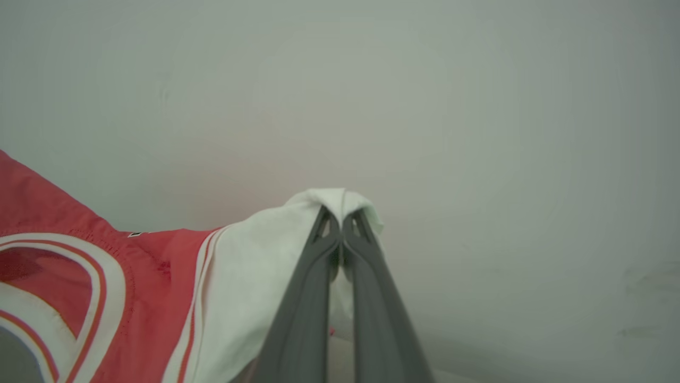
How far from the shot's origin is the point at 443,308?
1.356 feet

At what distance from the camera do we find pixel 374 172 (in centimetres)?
36.4

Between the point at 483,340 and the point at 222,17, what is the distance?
24.57 inches

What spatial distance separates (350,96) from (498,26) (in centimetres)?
17.8

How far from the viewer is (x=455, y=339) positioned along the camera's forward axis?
0.43 m

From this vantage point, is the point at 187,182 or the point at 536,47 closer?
the point at 536,47

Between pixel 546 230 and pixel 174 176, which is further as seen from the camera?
pixel 174 176

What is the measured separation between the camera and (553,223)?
327mm

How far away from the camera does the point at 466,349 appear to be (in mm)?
432

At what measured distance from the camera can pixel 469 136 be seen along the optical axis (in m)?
0.32

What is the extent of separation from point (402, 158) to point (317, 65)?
0.16 meters

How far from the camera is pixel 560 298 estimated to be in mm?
359

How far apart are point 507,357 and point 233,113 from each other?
1.928 ft

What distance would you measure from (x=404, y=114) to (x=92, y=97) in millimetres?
541

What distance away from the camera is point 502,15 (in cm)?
26.9

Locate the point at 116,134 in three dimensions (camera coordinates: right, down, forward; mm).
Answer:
(-404, -100, 461)

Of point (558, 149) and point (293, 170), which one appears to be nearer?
point (558, 149)

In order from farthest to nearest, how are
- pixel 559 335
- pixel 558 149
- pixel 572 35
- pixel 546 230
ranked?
pixel 559 335 > pixel 546 230 > pixel 558 149 > pixel 572 35

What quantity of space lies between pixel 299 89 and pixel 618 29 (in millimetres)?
357

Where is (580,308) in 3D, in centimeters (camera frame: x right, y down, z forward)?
(35.0, 17.2, 35.7)

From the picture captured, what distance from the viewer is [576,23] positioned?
0.836 ft

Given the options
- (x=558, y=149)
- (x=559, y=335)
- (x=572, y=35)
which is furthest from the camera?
(x=559, y=335)

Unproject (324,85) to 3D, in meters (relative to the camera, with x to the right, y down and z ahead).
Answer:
(-0.018, -0.136, 0.341)
